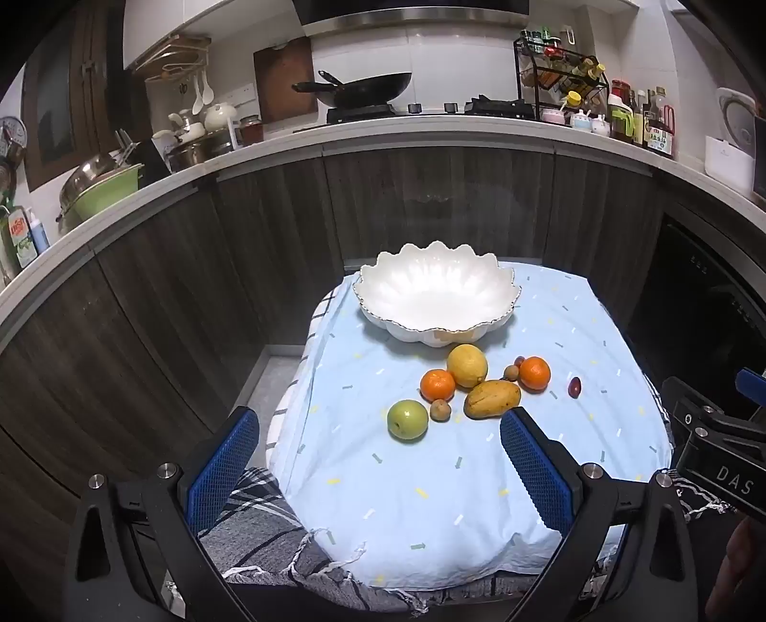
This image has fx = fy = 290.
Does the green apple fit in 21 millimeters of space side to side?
no
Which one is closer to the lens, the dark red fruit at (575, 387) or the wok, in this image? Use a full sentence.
Of the dark red fruit at (575, 387) and the wok, the camera is closer to the dark red fruit.
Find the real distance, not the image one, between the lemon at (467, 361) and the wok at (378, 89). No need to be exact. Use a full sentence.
From the lemon at (467, 361) to the wok at (378, 89) it is 828 millimeters.
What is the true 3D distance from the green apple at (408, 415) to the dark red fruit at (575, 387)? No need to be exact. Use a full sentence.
The dark red fruit at (575, 387) lies at a distance from the green apple at (408, 415) of about 243 millimeters.
